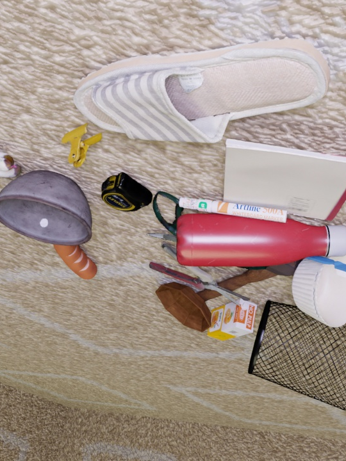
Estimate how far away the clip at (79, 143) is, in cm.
72.0
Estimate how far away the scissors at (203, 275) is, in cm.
103.1
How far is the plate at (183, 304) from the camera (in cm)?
115.5
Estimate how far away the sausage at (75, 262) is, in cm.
106.3
